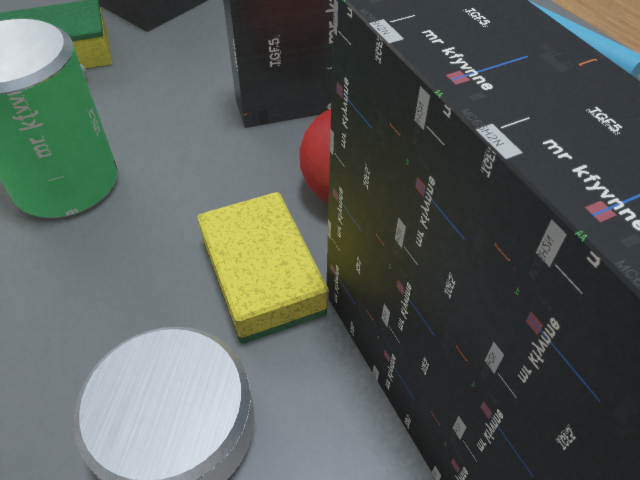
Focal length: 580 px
The distance from the camera to the sponge @ (262, 267) is 342 mm.
Seen from the camera, pixel (245, 334) lies at a depth of 334 mm.
The depth at the can @ (165, 409) is 279 mm.
